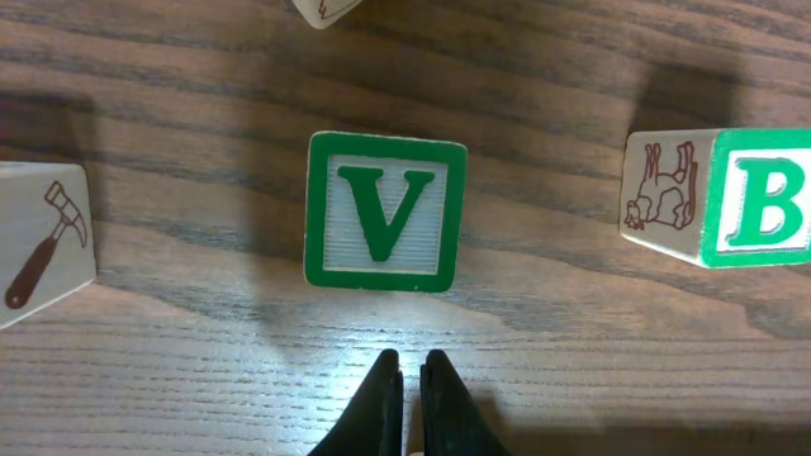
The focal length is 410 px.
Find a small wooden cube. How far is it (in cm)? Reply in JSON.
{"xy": [716, 183], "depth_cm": 8.7}
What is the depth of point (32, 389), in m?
0.109
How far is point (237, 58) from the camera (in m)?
0.098
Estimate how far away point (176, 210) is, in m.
0.103
